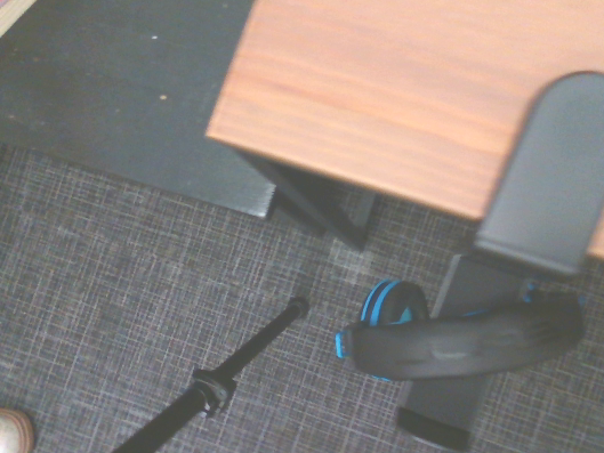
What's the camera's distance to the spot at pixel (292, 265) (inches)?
40.0 in, roughly.
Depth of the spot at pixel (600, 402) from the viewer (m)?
Approximately 0.934 m.
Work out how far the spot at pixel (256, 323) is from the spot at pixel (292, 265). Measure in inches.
Estimated: 4.0 in.
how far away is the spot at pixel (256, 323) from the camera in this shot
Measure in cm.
I'd say 101.6 cm.
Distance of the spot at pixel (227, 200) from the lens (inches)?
Its depth is about 22.7 in.
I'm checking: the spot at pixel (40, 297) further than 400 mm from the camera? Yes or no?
yes
